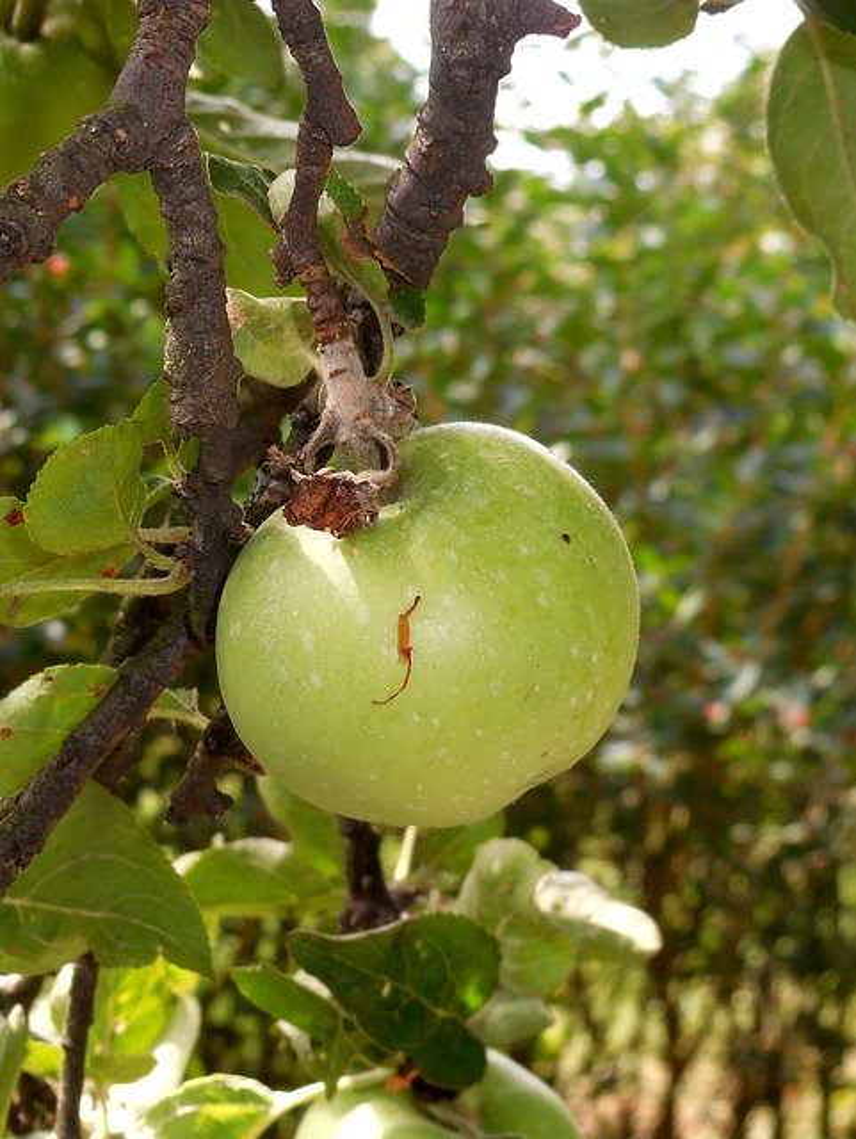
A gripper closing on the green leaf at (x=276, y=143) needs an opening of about 35 millimetres.
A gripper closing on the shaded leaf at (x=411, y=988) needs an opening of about 28 millimetres.
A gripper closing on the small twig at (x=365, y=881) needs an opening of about 8 millimetres.
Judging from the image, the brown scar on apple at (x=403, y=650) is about 16 millimetres long.
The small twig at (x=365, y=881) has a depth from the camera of 445 millimetres.
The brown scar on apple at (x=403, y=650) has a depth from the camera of 324 millimetres.
